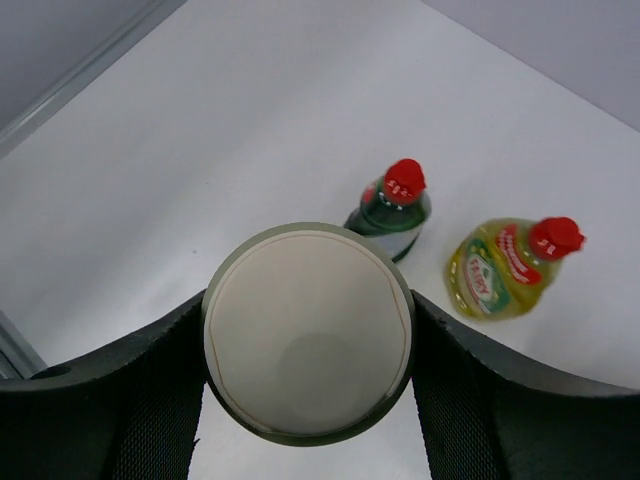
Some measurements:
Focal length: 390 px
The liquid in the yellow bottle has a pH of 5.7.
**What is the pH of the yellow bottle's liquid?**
The liquid's pH is 5.7.

**Estimate the true distance between pixel 364,200 and pixel 566,159. Answer in cm. Tell me briefly.**
About 32.9 cm apart.

**Is the cream cylinder at 308,318 in front of the yellow-green bottle at 508,270, as seen from the camera?**
Yes

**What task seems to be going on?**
Picking up or placing a container

**Estimate depth: the dark green bottle at 392,208. Answer in cm. Tell me briefly.**
30.0 cm or so.

**Verify: pixel 364,200 has smaller depth from the camera than pixel 566,159.**
Yes

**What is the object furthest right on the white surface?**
It is a bottle of yellow liquid with a red cap.

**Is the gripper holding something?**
Yes, it is holding a round object between its fingers.

